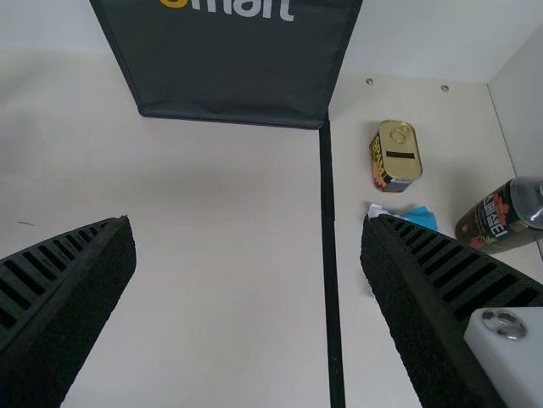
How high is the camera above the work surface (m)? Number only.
0.433

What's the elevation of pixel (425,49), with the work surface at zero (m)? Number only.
0.057

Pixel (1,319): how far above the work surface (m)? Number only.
0.356

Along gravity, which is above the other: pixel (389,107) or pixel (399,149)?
pixel (399,149)

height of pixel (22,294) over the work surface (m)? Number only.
0.353

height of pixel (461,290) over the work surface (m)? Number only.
0.358

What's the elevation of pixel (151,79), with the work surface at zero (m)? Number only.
0.073

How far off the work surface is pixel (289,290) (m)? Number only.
0.000

